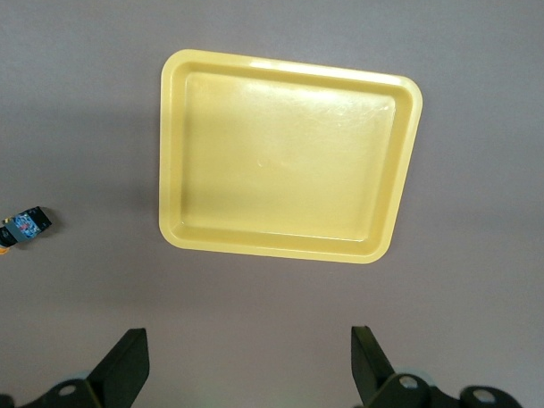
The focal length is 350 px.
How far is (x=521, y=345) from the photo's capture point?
1.954ft

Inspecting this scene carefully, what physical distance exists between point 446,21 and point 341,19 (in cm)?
13.4

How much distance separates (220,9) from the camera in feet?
1.403

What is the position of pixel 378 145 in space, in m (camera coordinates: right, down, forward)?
(0.149, -0.083, 0.485)

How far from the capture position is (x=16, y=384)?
591mm

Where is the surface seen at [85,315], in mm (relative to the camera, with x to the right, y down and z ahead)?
(-303, 181, 555)

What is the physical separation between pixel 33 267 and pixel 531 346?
2.752 ft

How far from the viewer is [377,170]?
1.627 feet

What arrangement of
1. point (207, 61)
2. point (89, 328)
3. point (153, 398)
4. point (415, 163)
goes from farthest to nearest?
point (153, 398), point (89, 328), point (415, 163), point (207, 61)

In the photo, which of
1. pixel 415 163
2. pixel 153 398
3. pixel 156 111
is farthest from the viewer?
pixel 153 398

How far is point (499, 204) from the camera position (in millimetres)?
515

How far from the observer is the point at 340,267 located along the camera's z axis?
540 mm

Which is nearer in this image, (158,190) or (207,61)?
(207,61)

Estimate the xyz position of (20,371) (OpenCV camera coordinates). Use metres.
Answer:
(-0.431, 0.287, 0.584)

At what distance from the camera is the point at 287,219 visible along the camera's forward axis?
515mm

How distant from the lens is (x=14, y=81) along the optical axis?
1.467 ft

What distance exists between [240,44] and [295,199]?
220mm

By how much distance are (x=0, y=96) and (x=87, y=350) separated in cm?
40.9

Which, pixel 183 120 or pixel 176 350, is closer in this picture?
pixel 183 120

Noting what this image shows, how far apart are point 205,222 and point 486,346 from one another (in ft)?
1.732

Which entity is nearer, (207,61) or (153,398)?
(207,61)

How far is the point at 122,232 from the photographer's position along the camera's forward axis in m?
0.514

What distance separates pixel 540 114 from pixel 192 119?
48.1 cm
